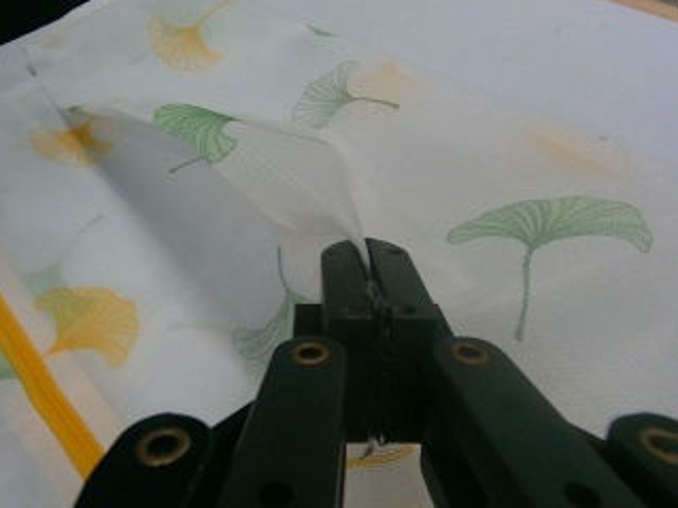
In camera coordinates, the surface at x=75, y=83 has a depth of 28.2 cm.
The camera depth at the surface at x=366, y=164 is 23.3 cm.
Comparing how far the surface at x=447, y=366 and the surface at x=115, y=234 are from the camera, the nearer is the surface at x=447, y=366.
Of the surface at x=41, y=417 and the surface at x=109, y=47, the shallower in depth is the surface at x=41, y=417.
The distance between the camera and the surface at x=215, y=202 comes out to 22.1 cm.
